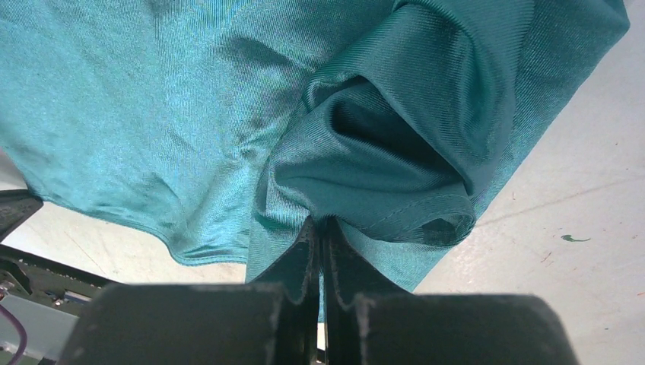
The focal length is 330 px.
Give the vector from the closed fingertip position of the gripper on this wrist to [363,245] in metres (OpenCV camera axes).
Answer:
(0.019, 0.012, 0.001)

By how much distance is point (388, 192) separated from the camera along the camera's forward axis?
13.3cm

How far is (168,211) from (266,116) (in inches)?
4.64

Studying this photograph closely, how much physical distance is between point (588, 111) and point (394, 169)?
7.6 cm

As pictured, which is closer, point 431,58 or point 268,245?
point 431,58

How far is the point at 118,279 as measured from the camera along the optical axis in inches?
12.89

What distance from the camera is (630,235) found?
158 mm

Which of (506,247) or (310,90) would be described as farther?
(506,247)

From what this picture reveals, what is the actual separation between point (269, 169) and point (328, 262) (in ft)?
0.24

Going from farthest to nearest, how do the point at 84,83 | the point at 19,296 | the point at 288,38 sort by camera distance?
1. the point at 19,296
2. the point at 84,83
3. the point at 288,38

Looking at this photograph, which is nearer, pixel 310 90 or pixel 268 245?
pixel 310 90

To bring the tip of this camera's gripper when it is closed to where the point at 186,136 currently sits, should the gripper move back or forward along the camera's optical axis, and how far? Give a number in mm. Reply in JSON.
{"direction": "forward", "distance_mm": 22}

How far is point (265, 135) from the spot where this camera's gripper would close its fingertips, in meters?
0.05

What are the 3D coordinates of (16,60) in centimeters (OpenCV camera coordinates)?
(-15.3, -6.1, 16.1)

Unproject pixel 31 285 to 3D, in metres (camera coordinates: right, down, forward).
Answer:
(-0.350, 0.122, 0.387)

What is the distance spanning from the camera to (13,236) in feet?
1.01

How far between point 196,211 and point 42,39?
115 millimetres

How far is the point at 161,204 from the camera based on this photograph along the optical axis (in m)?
0.22

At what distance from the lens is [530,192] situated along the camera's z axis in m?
0.15

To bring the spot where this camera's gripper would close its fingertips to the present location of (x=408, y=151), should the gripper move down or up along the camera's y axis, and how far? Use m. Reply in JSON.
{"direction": "up", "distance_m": 0.029}

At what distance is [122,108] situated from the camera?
0.549 feet

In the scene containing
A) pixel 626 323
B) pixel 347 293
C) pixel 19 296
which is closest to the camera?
pixel 347 293

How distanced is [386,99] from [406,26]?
2.3 centimetres

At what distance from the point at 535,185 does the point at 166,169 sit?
194 mm

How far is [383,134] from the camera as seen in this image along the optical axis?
0.13m

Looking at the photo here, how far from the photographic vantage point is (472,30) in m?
0.10

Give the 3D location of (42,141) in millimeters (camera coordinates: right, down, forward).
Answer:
(-172, -25, 197)
